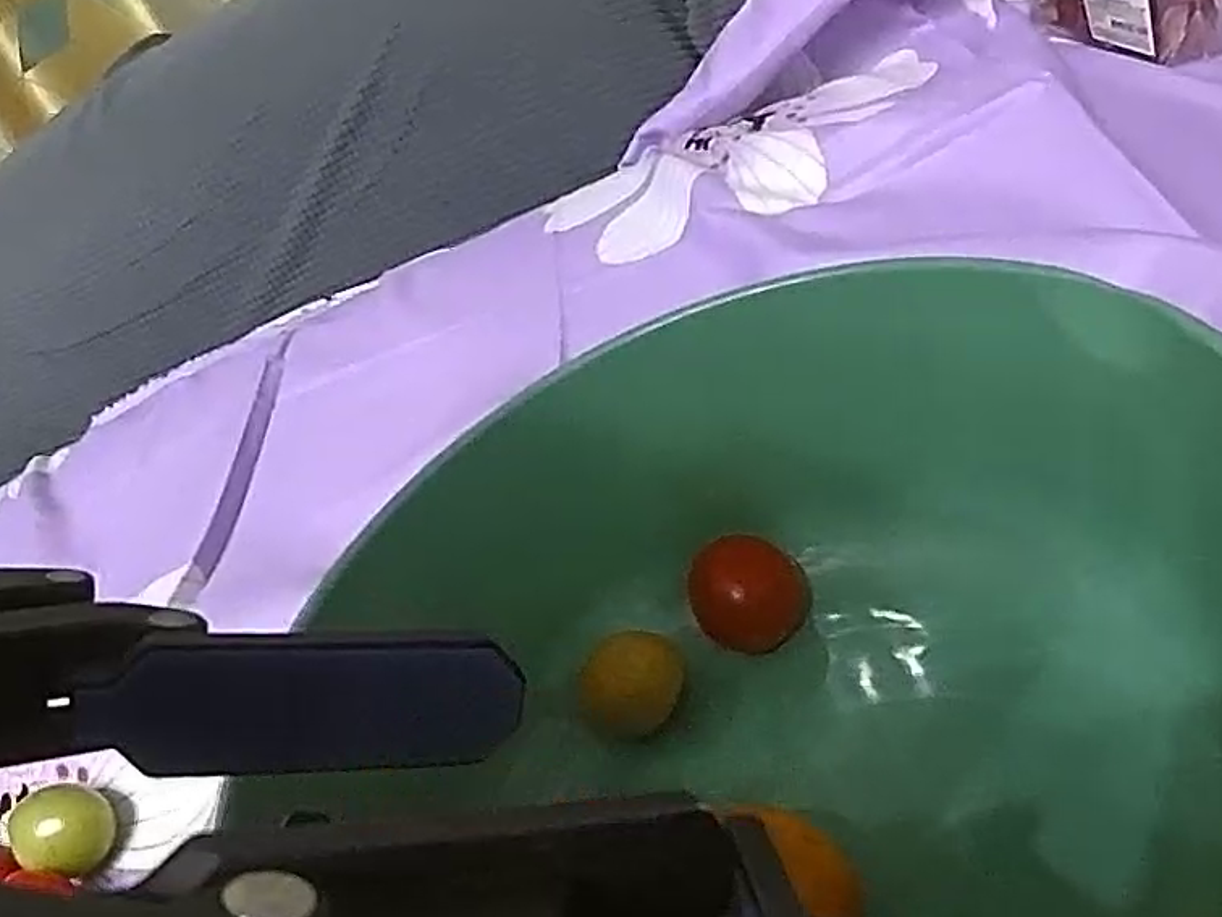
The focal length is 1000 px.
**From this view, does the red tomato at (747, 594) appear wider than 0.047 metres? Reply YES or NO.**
NO

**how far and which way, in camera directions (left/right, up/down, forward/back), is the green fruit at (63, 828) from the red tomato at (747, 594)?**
0.205 metres to the left, then 0.077 metres down, then 0.060 metres forward

